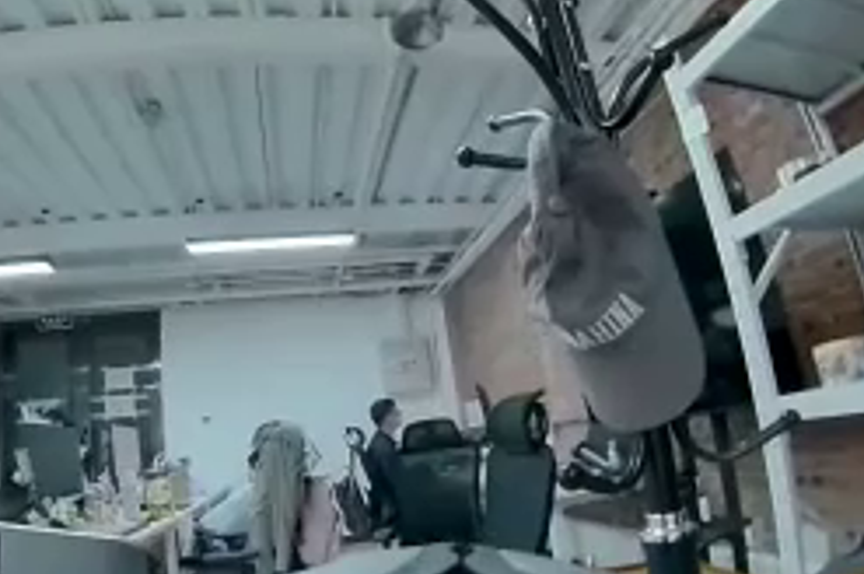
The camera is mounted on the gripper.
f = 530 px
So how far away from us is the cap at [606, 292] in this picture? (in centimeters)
40.1 cm
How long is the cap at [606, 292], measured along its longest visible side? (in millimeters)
275 mm
